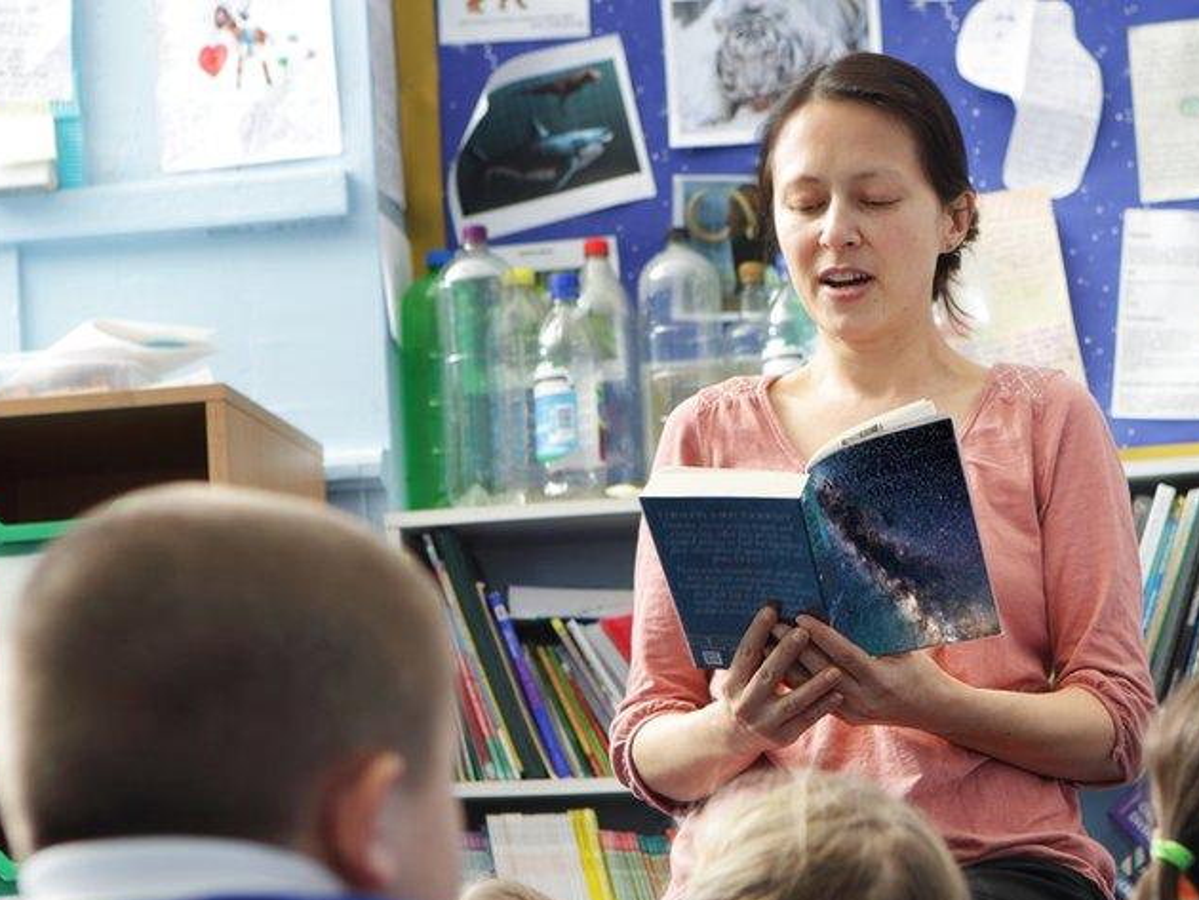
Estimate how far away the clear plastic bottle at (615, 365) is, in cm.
281.8
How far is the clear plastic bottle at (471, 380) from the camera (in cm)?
284.8
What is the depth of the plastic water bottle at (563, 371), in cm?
276.0
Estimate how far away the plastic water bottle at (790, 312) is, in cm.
277.9
